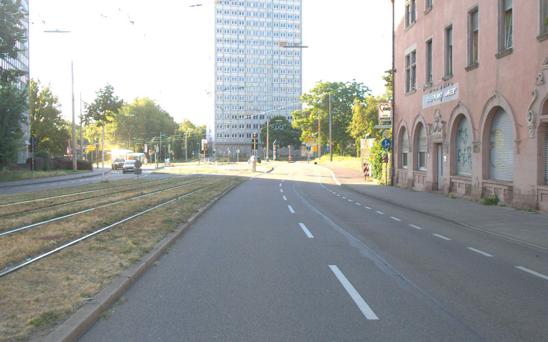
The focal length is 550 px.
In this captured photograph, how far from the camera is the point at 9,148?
4017 cm

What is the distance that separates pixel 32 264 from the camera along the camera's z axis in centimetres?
714

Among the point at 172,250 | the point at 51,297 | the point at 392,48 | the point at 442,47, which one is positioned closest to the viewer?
the point at 51,297

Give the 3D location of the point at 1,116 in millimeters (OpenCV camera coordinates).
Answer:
(-20021, -3848, 39907)

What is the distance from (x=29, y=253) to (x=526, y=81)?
49.4ft

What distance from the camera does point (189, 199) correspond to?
19.8 metres

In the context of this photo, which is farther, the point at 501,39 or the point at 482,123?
the point at 482,123

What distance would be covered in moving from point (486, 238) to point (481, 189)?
9091mm

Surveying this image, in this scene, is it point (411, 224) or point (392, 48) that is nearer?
point (411, 224)

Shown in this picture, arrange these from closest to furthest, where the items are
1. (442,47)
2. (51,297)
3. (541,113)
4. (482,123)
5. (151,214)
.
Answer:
1. (51,297)
2. (151,214)
3. (541,113)
4. (482,123)
5. (442,47)

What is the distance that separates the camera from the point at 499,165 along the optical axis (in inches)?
777

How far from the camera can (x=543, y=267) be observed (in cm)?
869

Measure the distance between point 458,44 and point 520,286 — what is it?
17.6 m

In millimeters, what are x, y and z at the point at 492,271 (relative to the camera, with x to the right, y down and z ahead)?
(3268, 1431, 8337)

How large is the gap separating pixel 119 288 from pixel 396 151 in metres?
29.6

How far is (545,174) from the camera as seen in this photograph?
1644 centimetres

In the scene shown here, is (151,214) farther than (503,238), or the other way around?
(151,214)

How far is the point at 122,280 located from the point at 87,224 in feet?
17.9

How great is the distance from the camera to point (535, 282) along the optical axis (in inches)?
299

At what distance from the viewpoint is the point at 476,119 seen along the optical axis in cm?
2116

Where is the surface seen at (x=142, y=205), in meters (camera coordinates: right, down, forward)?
(-4.07, 1.01, 16.96)

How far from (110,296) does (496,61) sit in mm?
17126

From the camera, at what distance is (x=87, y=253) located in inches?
321
